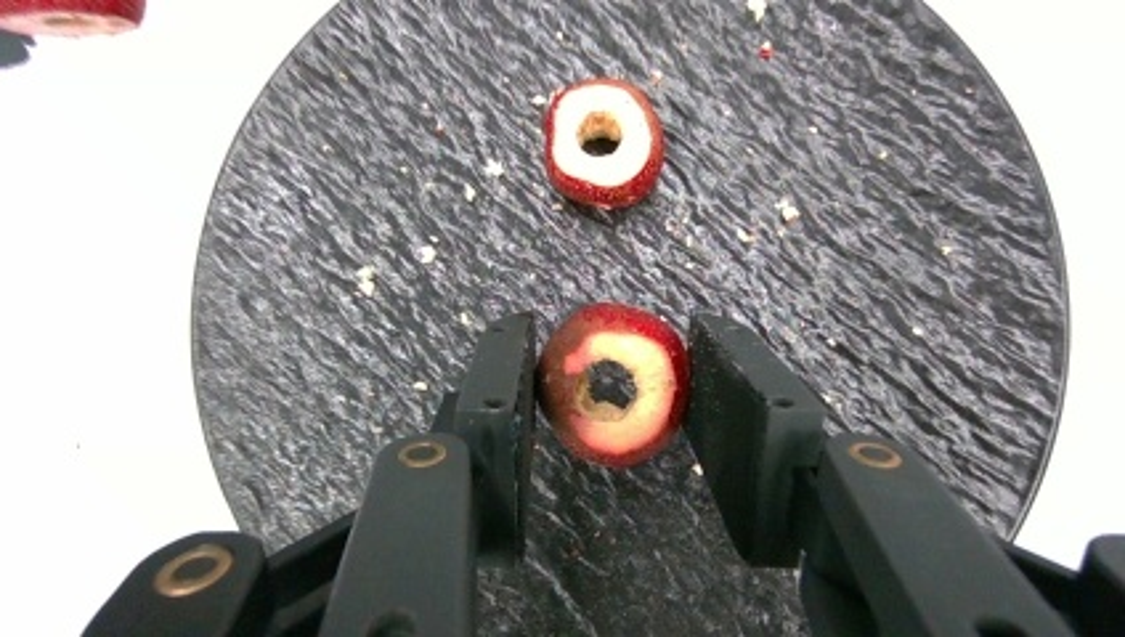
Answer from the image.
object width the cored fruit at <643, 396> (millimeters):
23
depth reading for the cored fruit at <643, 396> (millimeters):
87
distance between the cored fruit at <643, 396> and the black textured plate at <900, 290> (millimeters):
88
